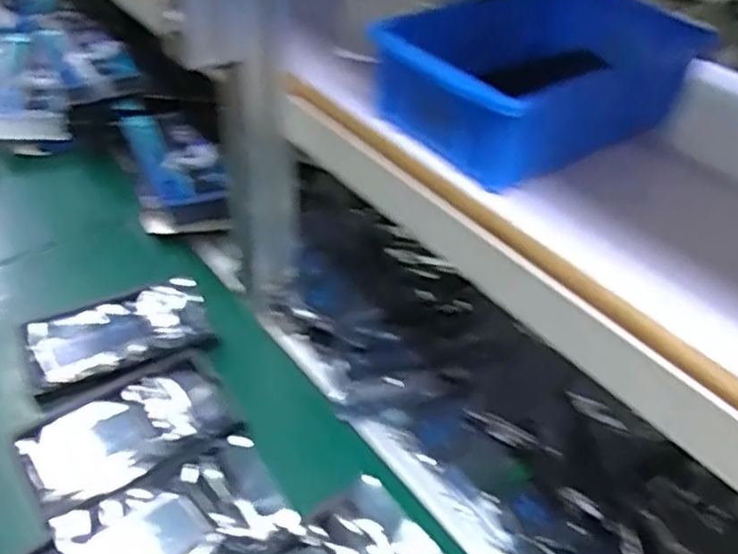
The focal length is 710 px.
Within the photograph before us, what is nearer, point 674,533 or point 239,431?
point 674,533

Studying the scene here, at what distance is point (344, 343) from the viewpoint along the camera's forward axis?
1.975 ft

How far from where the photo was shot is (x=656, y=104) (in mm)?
480

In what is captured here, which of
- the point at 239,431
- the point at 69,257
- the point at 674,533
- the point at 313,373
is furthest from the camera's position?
the point at 69,257

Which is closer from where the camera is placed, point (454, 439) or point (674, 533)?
point (674, 533)

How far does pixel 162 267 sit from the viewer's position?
708 millimetres

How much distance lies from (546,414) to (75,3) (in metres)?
0.81

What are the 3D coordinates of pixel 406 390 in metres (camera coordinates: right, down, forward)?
(0.030, 0.092, 0.584)

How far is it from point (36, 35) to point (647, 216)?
78.4 cm

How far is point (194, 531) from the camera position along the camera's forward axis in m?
0.48

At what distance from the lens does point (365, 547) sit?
48.3 centimetres

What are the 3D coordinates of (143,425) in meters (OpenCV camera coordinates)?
(-0.176, 0.116, 0.548)

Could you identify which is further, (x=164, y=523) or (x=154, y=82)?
(x=154, y=82)

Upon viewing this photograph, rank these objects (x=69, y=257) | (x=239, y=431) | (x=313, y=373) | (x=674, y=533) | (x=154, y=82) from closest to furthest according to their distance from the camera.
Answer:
(x=674, y=533) → (x=239, y=431) → (x=313, y=373) → (x=69, y=257) → (x=154, y=82)

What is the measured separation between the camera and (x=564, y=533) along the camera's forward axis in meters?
0.50

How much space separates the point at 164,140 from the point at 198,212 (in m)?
0.12

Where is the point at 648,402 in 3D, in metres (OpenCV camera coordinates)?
(0.159, 0.072, 0.416)

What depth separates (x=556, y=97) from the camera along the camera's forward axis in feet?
1.30

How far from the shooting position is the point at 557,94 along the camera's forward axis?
39.7 centimetres

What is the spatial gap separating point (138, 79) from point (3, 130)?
18.3 centimetres

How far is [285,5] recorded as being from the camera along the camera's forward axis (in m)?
0.49

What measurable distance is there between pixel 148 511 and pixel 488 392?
0.27 meters

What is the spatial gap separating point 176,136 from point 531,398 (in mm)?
484
